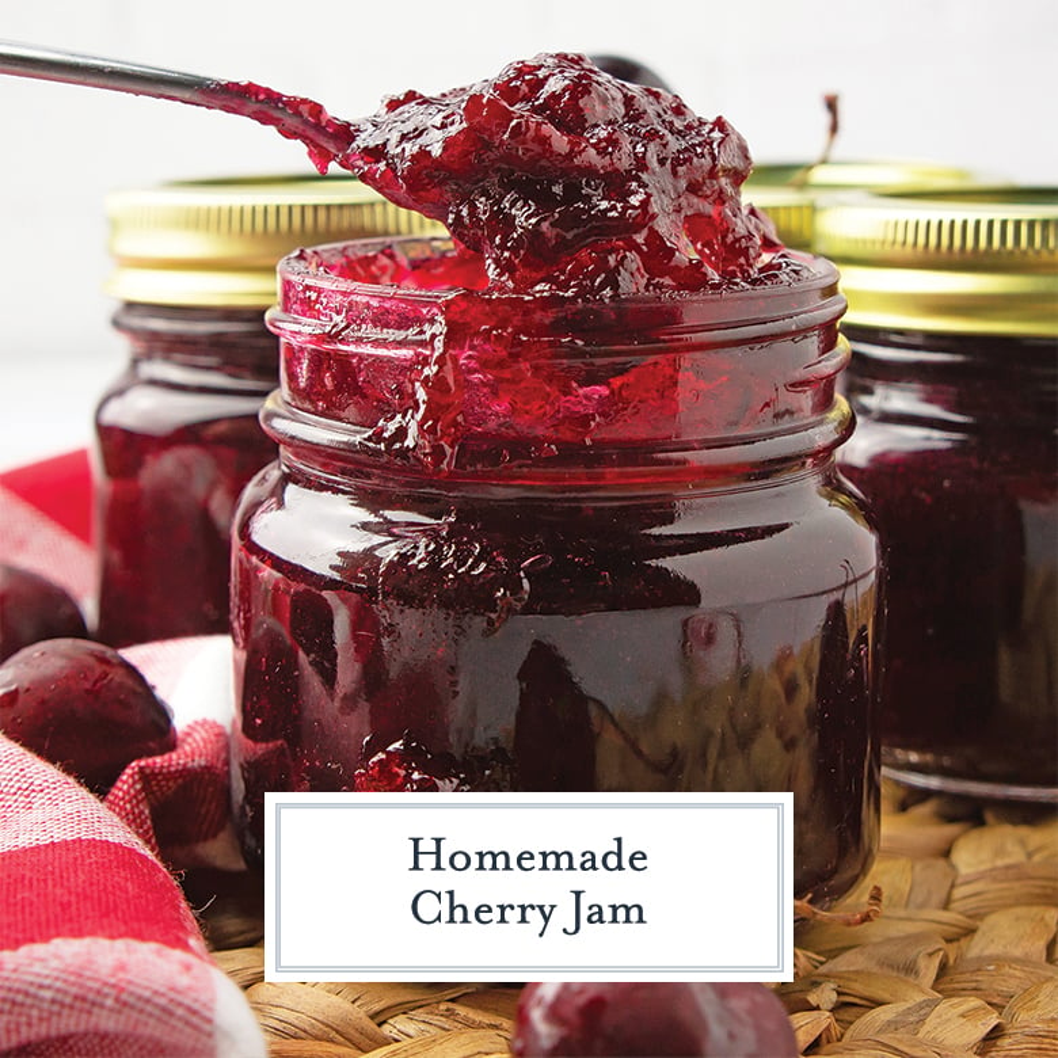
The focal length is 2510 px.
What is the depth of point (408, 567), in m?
0.30
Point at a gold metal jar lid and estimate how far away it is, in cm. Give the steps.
Pixel: (236, 235)
Edges: (111, 254), (434, 221)
Size in the image = √((434 - 111)² + (254 - 221)²) = 325 px
Physical size ≈ 5.2 cm
Distance from the camera = focal length · physical size / size in the image = 2510 · 5.2 / 325 = 40.2 cm
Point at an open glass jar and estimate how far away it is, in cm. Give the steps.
Pixel: (558, 550)
Edges: (254, 479), (872, 625)
Size in the image = √((872 - 254)² + (625 - 479)²) = 635 px
Physical size ≈ 7.6 cm
Distance from the camera = focal length · physical size / size in the image = 2510 · 7.6 / 635 = 30.0 cm
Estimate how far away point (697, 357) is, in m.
0.30
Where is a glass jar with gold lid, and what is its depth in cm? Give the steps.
Pixel: (962, 475)
Edges: (940, 193), (984, 795)
Size in the image = √((984 - 940)² + (795 - 193)²) = 604 px
Physical size ≈ 8.6 cm
Distance from the camera = focal length · physical size / size in the image = 2510 · 8.6 / 604 = 35.7 cm
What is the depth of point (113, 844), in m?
0.30
